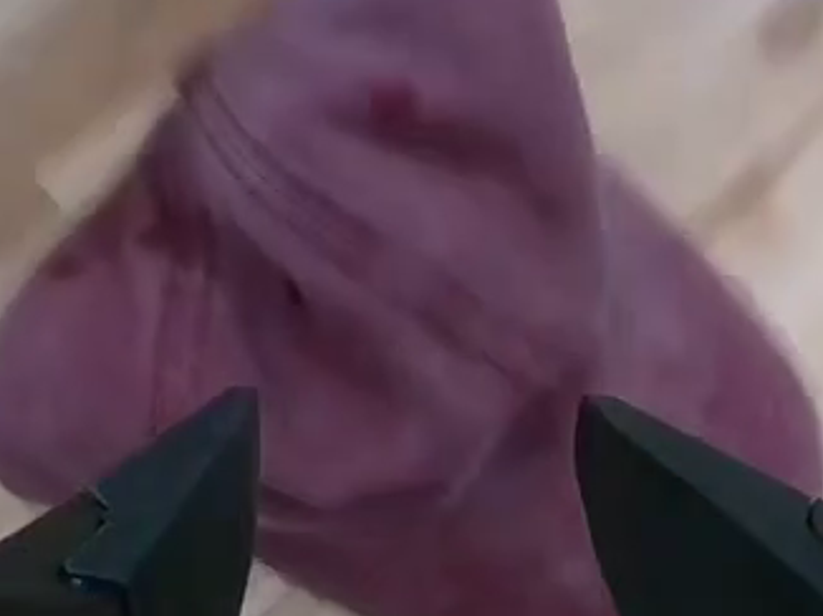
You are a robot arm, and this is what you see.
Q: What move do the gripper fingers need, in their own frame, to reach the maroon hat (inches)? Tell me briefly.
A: The move is 0.4 inches left, 0.2 inches up and 2.6 inches forward.
